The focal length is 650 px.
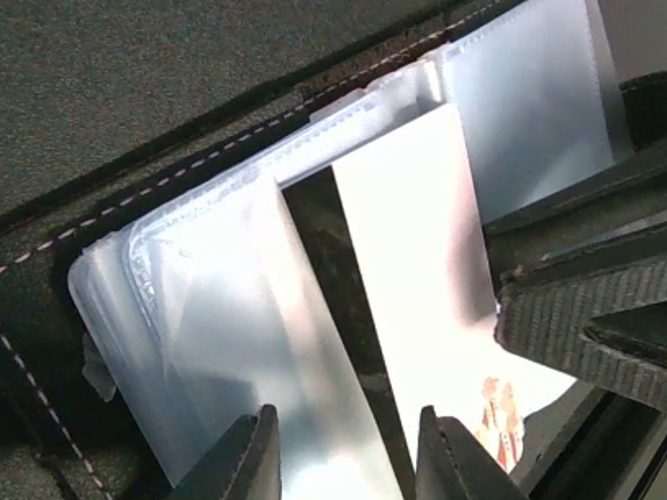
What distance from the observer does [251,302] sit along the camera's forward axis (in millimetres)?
95

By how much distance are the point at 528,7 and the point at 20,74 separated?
0.108m

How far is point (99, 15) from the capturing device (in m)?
0.084

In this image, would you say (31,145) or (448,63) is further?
(448,63)

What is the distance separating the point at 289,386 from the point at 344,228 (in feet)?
0.087

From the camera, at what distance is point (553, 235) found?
0.443 ft

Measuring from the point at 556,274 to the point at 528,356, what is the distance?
1.8 cm

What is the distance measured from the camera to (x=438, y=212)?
122 mm

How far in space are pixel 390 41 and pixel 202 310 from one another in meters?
0.065

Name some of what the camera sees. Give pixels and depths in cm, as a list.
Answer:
- white credit card [417,238]: 11.8 cm

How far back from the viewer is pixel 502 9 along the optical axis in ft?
0.476

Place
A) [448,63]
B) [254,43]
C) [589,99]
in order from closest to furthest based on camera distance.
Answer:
1. [254,43]
2. [448,63]
3. [589,99]

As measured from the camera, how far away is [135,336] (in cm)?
8.4

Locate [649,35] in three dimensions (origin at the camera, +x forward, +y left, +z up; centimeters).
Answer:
(20.5, -10.4, 7.0)

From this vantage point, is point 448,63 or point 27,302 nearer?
point 27,302

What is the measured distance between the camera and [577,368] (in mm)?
124

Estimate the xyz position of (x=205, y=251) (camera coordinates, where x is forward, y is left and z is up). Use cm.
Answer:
(8.9, 1.7, 0.0)

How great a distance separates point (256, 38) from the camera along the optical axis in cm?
10.1
